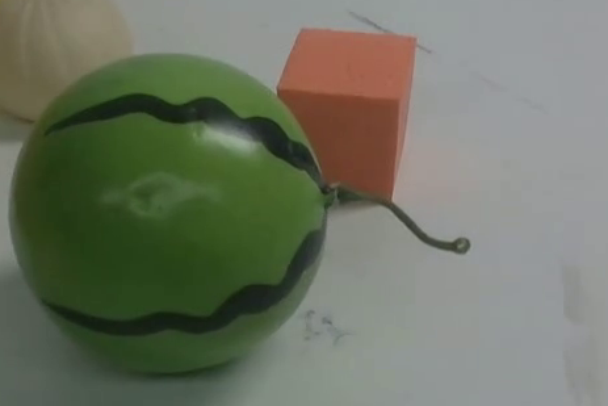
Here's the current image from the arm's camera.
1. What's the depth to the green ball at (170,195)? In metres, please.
0.247 metres
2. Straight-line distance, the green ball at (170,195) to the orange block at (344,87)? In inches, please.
3.6 inches
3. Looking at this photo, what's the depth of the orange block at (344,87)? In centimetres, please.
31.8 centimetres
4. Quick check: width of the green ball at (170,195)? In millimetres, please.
70 millimetres
